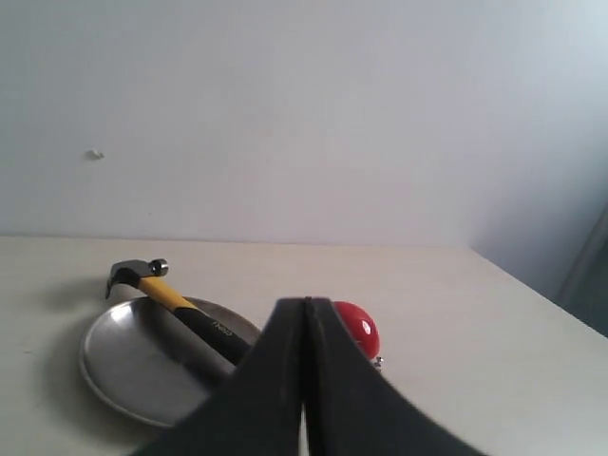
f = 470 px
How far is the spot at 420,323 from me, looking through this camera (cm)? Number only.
74.0
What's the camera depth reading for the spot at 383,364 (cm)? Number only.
60.9
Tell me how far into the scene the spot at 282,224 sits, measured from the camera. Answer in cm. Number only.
83.4
